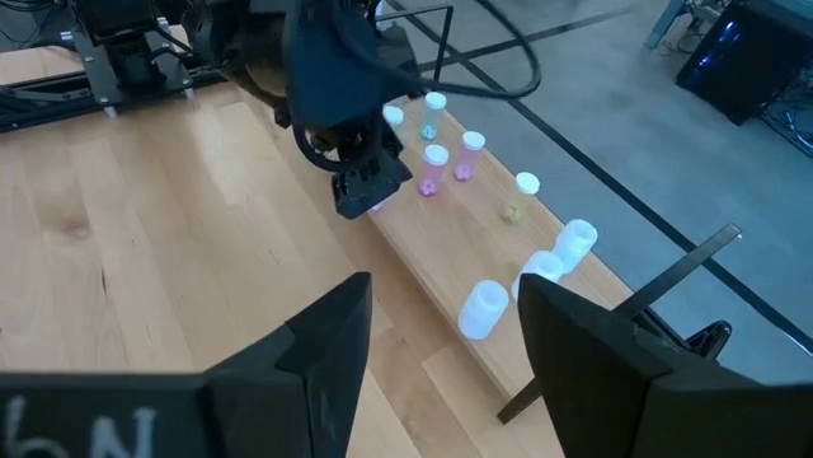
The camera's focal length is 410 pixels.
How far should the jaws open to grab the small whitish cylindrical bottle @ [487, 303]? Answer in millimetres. 31
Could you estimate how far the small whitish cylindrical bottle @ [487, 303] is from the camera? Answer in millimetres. 350
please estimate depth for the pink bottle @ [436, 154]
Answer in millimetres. 458
